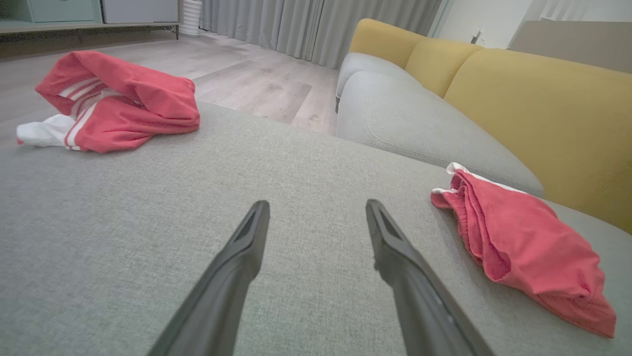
In the depth comparison of the spot at <525, 42> and the spot at <351, 27>, the closer one is the spot at <525, 42>.
Looking through the camera, the spot at <517, 234> is about 0.226m away.
The 3D distance between the spot at <562, 310> and the spot at <517, 234> comes to 0.074m.
The range from the camera to the spot at <218, 225> is 0.205m.
The real-world distance between the spot at <525, 42> and the spot at <550, 333> is approximately 1.860m.
The straight-line distance between the spot at <351, 27> and the spot at <218, 225> is 3.675m.
